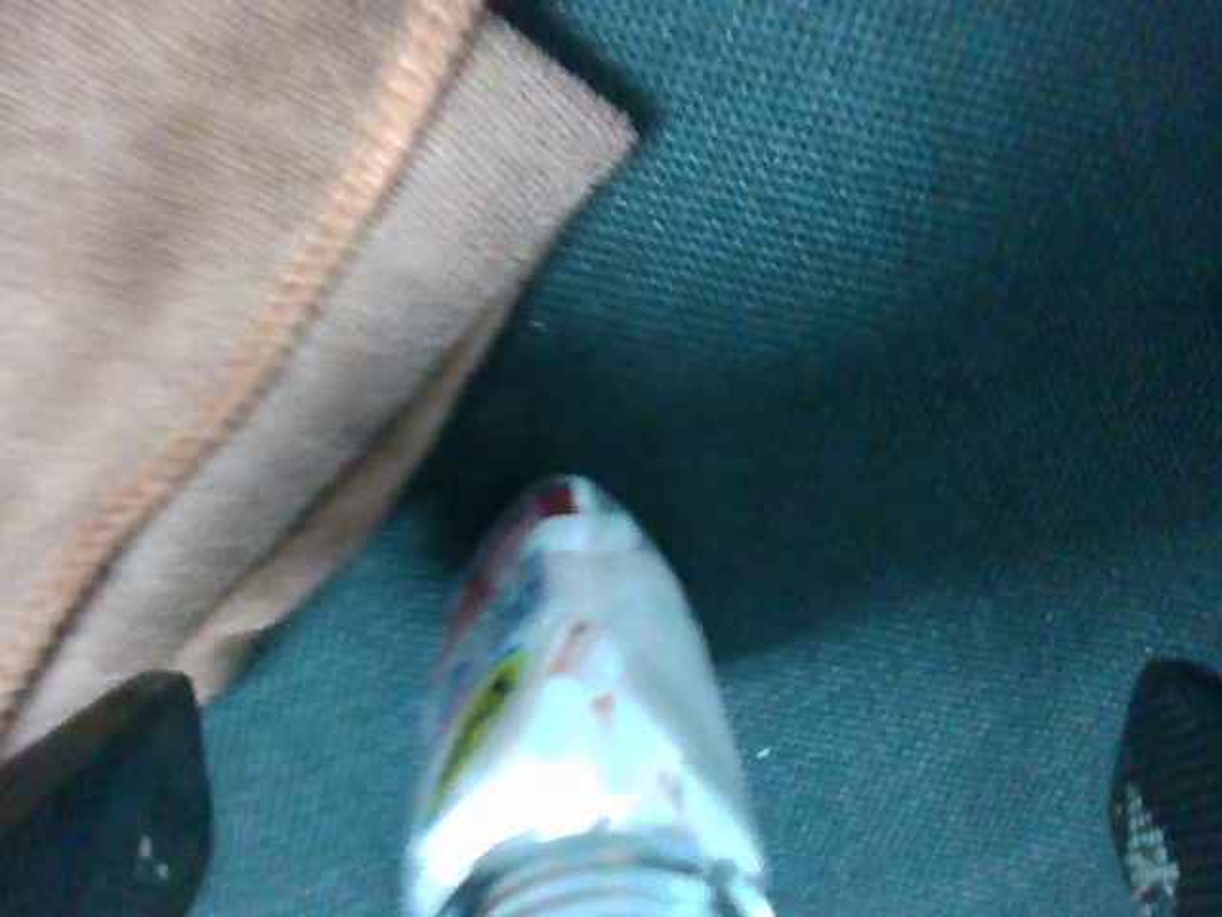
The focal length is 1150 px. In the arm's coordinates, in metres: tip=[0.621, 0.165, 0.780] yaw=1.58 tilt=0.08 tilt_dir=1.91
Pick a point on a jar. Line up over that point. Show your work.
Jar: pixel (575, 726)
Spot straight below the gripper: (653, 748)
Offset right in the picture ~ -0.008 m
Offset up in the picture ~ 0.007 m
Picture right, in the arm's axes = (cos(yaw), sin(yaw)) = (cos(1.58), sin(1.58)) = (-0.009, 1.000)
Picture up, in the arm's axes = (-sin(yaw), cos(yaw)) = (-1.000, -0.009)
Move = offset right * picture right + offset up * picture up = -0.008 * (-0.009, 1.000) + 0.007 * (-1.000, -0.009) = (-0.007, -0.008) m
Target = tip + move = (0.621, 0.165) + (-0.007, -0.008) = (0.614, 0.157) m
Distance to move = sqrt((-0.007)**2 + (-0.008)**2) = 0.011 m
Lined up to begin with (within 0.02 m)? 0.011 < 0.02, so yes
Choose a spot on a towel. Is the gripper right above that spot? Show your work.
Towel: pixel (193, 287)
Spot straight below the gripper: (653, 748)
Offset right in the picture ~ -0.048 m
Offset up in the picture ~ 0.044 m
Picture right, in the arm's axes = (cos(yaw), sin(yaw)) = (cos(1.58), sin(1.58)) = (-0.009, 1.000)
Picture up, in the arm's axes = (-sin(yaw), cos(yaw)) = (-1.000, -0.009)
Move = offset right * picture right + offset up * picture up = -0.048 * (-0.009, 1.000) + 0.044 * (-1.000, -0.009) = (-0.044, -0.048) m
Target = tip + move = (0.621, 0.165) + (-0.044, -0.048) = (0.577, 0.117) m
Distance to move = sqrt((-0.044)**2 + (-0.048)**2) = 0.065 m
Lined up (within 0.02 m)? 0.065 >= 0.02, so no
